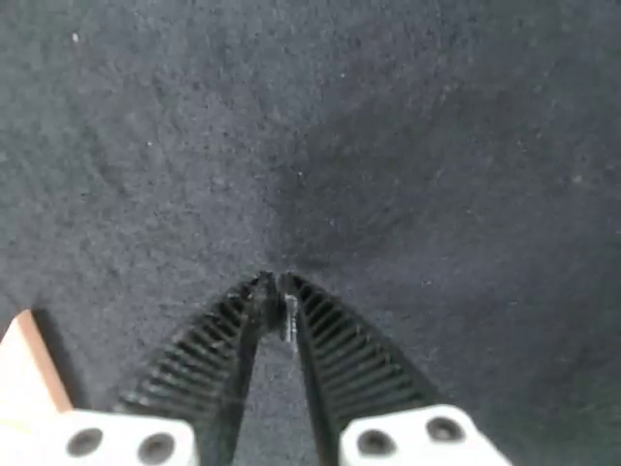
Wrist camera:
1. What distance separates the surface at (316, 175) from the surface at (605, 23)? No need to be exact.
About 8 centimetres
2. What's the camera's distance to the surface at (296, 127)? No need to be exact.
About 12 centimetres
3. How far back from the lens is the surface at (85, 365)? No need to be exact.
About 14 centimetres
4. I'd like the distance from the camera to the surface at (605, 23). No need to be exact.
About 11 centimetres
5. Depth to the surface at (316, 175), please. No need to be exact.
About 12 centimetres
